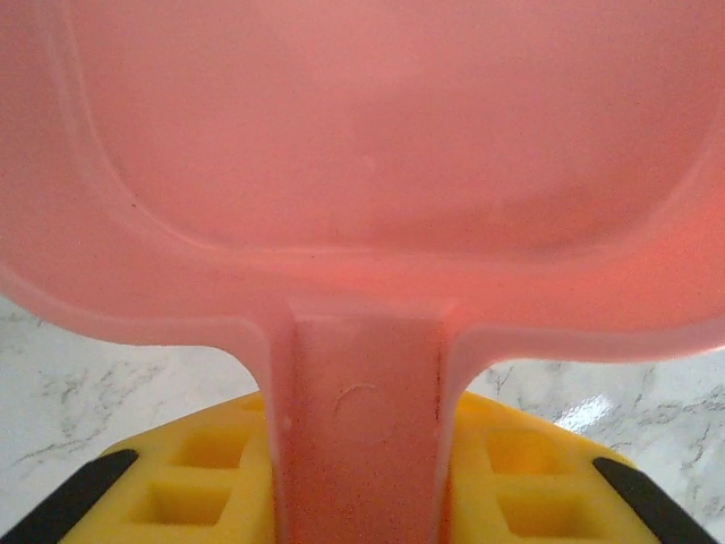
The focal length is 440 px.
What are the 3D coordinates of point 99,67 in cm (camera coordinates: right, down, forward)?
(-5.4, -4.2, 9.0)

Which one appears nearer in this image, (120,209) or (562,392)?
(120,209)

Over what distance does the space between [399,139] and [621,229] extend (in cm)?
4.8

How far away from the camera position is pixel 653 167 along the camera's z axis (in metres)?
0.088

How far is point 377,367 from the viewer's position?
0.063m

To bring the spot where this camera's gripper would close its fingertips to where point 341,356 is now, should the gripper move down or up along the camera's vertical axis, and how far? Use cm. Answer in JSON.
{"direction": "up", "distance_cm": 1.7}

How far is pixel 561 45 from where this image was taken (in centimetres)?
8.6

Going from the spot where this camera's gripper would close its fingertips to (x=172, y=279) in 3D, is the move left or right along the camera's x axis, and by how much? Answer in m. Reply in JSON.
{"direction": "left", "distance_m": 0.035}

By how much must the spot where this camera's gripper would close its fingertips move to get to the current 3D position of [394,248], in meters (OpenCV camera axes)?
(0.006, -0.034, 0.001)

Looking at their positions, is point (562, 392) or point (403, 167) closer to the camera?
point (403, 167)

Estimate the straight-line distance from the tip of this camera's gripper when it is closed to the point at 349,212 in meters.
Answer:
0.042

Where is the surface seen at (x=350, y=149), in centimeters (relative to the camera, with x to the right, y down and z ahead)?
(-0.2, -2.5, 9.3)

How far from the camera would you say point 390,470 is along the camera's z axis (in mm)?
65

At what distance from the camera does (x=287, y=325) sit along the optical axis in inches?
2.49

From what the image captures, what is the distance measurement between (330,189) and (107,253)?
0.045m

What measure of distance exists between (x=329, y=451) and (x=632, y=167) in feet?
0.262

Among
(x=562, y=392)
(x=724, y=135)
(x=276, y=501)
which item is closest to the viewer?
(x=276, y=501)

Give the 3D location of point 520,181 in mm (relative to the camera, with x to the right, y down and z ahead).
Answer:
(33, -18, 92)

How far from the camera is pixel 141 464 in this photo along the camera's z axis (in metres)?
0.063

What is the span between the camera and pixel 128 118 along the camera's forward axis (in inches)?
3.63

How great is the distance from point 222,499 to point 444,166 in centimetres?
7.2

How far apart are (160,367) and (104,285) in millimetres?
180

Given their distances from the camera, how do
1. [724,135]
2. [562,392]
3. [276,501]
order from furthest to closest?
[562,392]
[724,135]
[276,501]

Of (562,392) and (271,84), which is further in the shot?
(562,392)

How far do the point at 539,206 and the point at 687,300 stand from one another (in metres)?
0.035

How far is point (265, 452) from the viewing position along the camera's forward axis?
0.069 m

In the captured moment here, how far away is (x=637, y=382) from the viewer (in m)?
0.269
